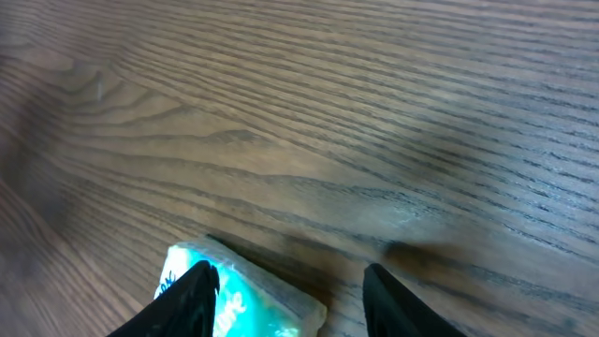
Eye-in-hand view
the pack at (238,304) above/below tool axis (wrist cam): down 2.5 centimetres
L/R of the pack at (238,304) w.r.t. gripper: left
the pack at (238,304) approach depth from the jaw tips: 1.1 centimetres
